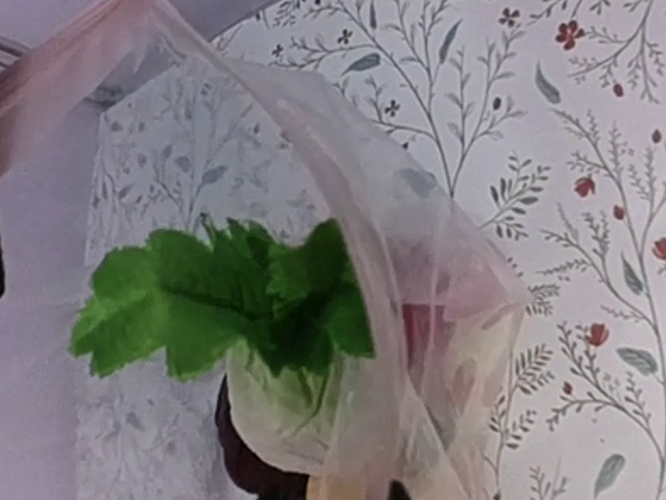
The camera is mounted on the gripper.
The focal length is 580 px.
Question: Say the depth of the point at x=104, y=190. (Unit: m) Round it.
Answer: 0.63

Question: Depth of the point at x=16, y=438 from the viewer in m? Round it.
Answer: 0.55

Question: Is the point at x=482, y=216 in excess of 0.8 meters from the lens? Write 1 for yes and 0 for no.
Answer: 0

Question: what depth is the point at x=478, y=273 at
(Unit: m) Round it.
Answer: 0.32

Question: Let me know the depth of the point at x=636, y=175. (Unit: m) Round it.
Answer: 0.28

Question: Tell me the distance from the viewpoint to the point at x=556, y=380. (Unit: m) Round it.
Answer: 0.29

